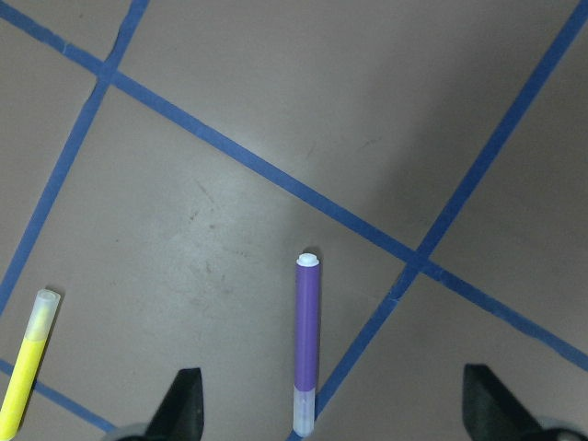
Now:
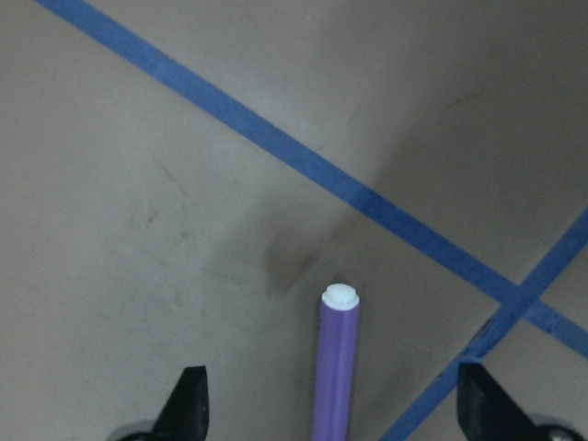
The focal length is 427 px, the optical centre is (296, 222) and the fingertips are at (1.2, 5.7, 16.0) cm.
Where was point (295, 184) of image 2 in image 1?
[278, 193]
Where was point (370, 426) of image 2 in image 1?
[333, 352]
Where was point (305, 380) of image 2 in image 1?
[289, 319]
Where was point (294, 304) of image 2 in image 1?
[279, 268]
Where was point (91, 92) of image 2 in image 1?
[160, 145]
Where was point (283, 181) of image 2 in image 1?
[271, 192]
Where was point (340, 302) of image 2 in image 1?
[305, 262]
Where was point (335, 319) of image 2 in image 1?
[304, 273]
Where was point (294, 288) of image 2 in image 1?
[280, 257]
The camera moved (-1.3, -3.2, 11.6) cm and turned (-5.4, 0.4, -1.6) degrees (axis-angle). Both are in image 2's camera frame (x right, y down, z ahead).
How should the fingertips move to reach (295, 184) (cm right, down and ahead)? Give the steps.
Same point in image 1: (278, 193)
Lens distortion: small
Corrected for the turn = (278, 193) rotated by (5.4, -0.4, 1.6) degrees = (276, 152)
Shift in y = 152 - 184 = -32 px
Pixels from centre = 152 - 222 = -70 px
Depth = (focal length * move down - pixels from centre * move ahead) / shift = (427 * (-3.2) - (-70) * 11.6) / (-32) = (-1366.4 - (-812)) / (-32) = -554.4 / (-32) = 17.3 cm
Right of the camera = (x - centre x) * depth / focal length = (295 - 296) * 17.3 / 427 = 0.0 cm
Down from the camera = (y - centre y) * depth / focal length = (184 - 222) * 17.3 / 427 = -1.5 cm
From the fingertips = (right, down, depth) - fingertips = (0.0, -1.5, 17.3) - (1.2, 5.7, 16.0) = (-1.2, -7.2, 1.3) cm
Would the fingertips close on that exact spot? no
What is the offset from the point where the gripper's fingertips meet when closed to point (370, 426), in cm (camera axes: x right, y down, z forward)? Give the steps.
Same point in image 1: (333, 352)
Lens distortion: small
Corrected for the turn = (333, 352) rotated by (5.4, -0.4, 1.6) degrees = (326, 310)
Shift in y = 310 - 426 = -116 px
Pixels from centre = 310 - 222 = 88 px
Depth = (focal length * move down - pixels from centre * move ahead) / shift = (427 * (-3.2) - 88 * 11.6) / (-116) = (-1366.4 - 1020.8) / (-116) = -2387.2 / (-116) = 20.6 cm
Right of the camera = (x - centre x) * depth / focal length = (370 - 296) * 20.6 / 427 = 3.6 cm
Down from the camera = (y - centre y) * depth / focal length = (426 - 222) * 20.6 / 427 = 9.8 cm
From the fingertips = (right, down, depth) - fingertips = (3.6, 9.8, 20.6) - (1.2, 5.7, 16.0) = (2.4, 4.1, 4.6) cm
Would the fingertips close on that exact spot? no
